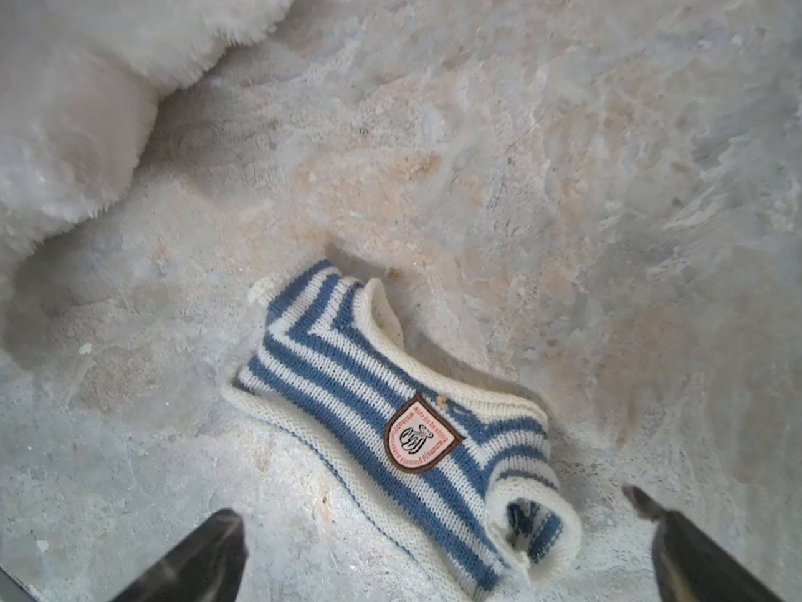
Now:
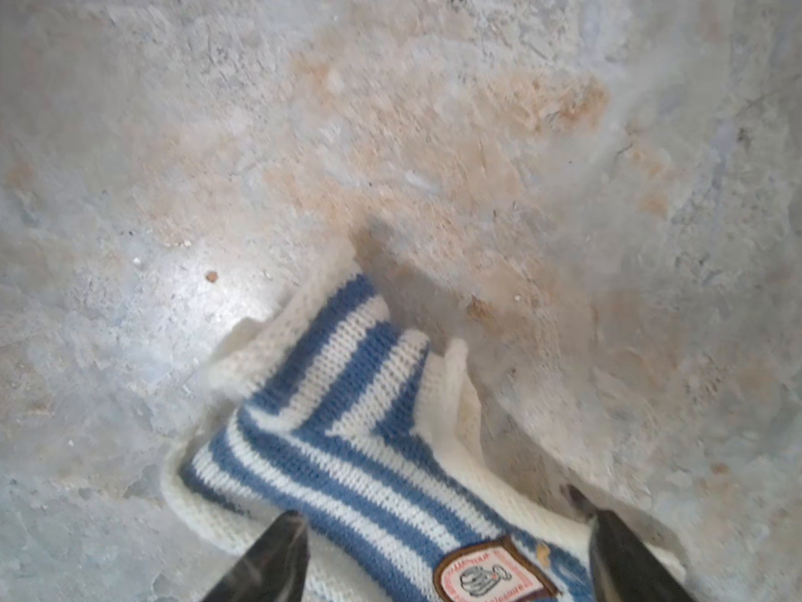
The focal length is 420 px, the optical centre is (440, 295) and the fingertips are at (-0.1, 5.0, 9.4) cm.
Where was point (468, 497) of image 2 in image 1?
[393, 370]
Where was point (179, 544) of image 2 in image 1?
[226, 467]
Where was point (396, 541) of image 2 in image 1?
[357, 415]
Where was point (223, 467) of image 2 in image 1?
[254, 372]
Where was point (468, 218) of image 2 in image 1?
[382, 227]
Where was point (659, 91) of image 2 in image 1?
[465, 150]
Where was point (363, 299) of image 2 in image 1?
[326, 266]
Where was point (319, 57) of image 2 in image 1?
[305, 168]
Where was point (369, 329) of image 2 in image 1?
[328, 275]
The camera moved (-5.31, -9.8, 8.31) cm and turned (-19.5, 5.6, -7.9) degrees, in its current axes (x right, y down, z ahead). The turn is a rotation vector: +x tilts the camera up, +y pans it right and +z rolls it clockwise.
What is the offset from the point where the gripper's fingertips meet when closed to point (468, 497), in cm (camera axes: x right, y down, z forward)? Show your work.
Match in image 1: (393, 370)
Lens distortion: small
With the camera's turn undone = (393, 370) rotated by (19.5, -5.6, 7.9) degrees = (350, 216)
Parallax in y = 216 - 497 = -281 px
Pixels from centre = 216 - 295 = -79 px
Depth = (focal length * move down - pixels from centre * move ahead) / parallax = (420 * (-9.8) - (-79) * 8.31) / (-281) = (-4116 - (-656.49)) / (-281) = -3459.51 / (-281) = 12.3 cm
Right of the camera: about 0.8 cm
Down from the camera: about 5.5 cm
Offset = (right, down, depth) - fingertips = (0.8, 5.5, 12.3) - (-0.1, 5.0, 9.4) = (0.9, 0.5, 2.9) cm
Between the fingers? no
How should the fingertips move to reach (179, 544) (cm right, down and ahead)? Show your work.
Match in image 1: (226, 467)
Lens distortion: small
With the camera's turn undone = (226, 467) rotated by (19.5, -5.6, 7.9) degrees = (176, 288)
Parallax in y = 288 - 544 = -256 px
Pixels from centre = 288 - 295 = -7 px
Depth = (focal length * move down - pixels from centre * move ahead) / parallax = (420 * (-9.8) - (-7) * 8.31) / (-256) = (-4116 - (-58.17)) / (-256) = -4057.83 / (-256) = 15.9 cm
Right of the camera: about -9.9 cm
Down from the camera: about 8.8 cm
Offset = (right, down, depth) - fingertips = (-9.9, 8.8, 15.9) - (-0.1, 5.0, 9.4) = (-9.8, 3.8, 6.5) cm
Between the fingers? no
